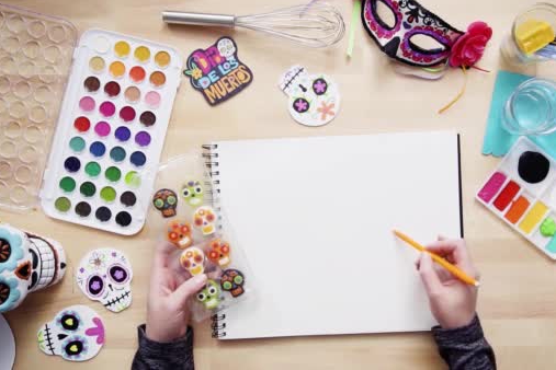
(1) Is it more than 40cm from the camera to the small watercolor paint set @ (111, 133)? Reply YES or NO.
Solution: YES
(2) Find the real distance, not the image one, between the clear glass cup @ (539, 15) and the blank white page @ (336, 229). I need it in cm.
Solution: 34.8cm
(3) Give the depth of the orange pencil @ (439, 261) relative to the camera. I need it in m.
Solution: 0.790m
